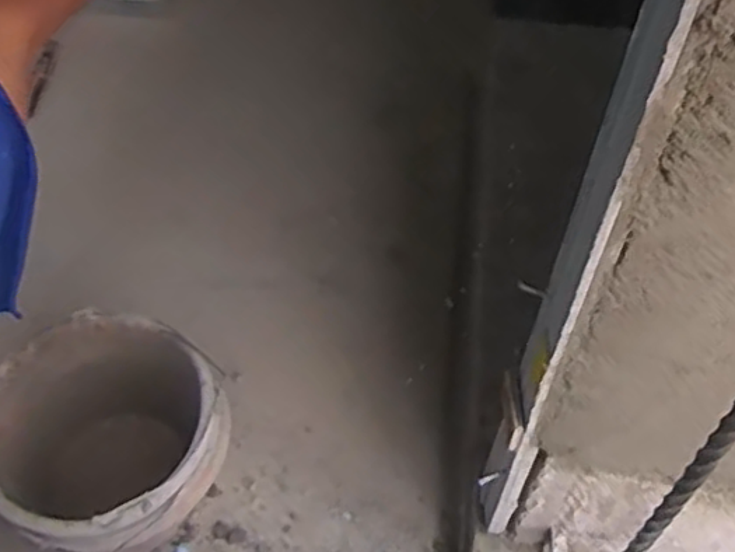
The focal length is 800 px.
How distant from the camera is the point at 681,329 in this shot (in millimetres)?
582

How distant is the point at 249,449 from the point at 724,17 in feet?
2.633

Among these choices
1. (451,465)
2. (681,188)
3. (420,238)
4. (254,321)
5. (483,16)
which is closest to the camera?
(681,188)

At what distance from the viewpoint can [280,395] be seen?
3.616 feet

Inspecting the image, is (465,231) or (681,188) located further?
(465,231)

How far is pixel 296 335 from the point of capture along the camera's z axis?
1.160 m

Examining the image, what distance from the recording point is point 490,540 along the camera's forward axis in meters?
0.896

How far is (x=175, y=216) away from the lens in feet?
4.111

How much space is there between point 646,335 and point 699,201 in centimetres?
13.7

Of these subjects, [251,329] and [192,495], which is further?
[251,329]

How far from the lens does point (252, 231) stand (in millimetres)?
1252

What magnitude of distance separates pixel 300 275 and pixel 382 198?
9.06 inches

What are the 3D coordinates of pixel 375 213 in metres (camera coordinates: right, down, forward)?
(0.014, -0.103, 1.329)

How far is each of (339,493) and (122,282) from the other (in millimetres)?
455

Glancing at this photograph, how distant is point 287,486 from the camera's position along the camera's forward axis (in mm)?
1022

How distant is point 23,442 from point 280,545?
324 mm

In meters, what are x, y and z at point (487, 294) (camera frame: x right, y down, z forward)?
(0.169, 0.027, 1.130)

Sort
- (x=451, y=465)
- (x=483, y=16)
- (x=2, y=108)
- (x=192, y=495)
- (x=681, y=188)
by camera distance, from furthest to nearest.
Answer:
(x=483, y=16) → (x=451, y=465) → (x=192, y=495) → (x=681, y=188) → (x=2, y=108)

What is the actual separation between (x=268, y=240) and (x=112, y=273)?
237mm

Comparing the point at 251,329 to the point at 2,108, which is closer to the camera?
the point at 2,108

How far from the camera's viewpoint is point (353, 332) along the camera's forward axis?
117.8 cm

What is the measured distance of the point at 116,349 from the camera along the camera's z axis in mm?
913

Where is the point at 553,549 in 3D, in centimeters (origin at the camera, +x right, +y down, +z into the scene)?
(19.8, 29.0, 85.5)
